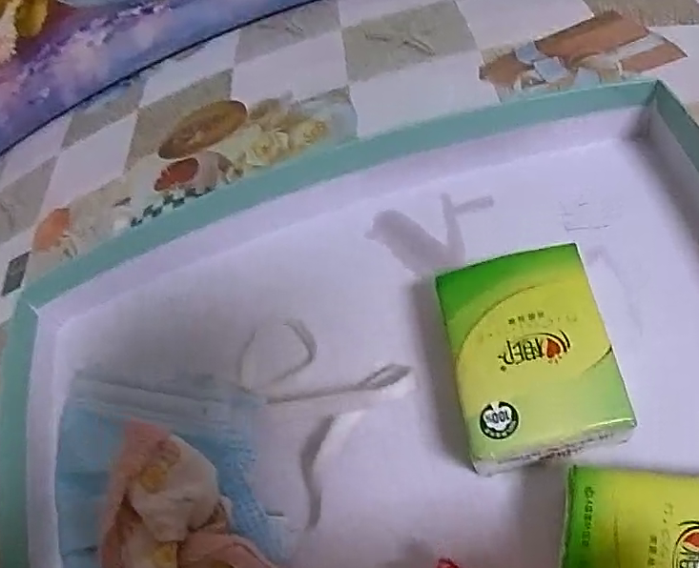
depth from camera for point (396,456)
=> Looks like 17.8 centimetres.
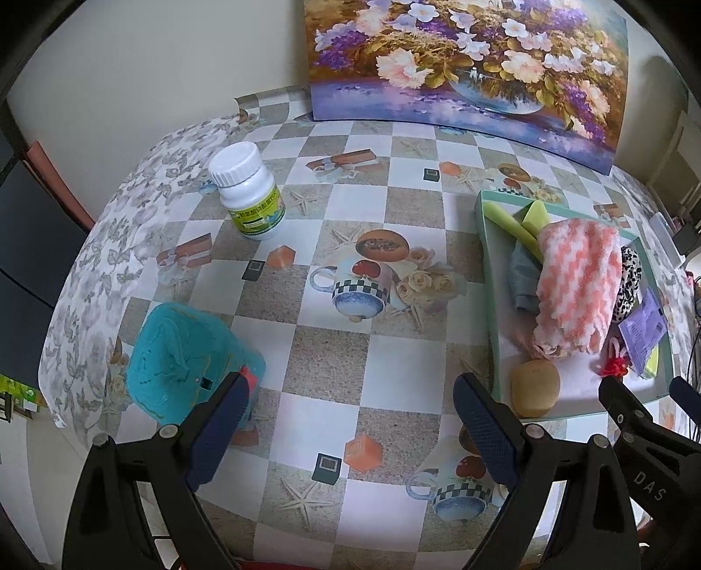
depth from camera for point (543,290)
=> Looks like 15.7 centimetres.
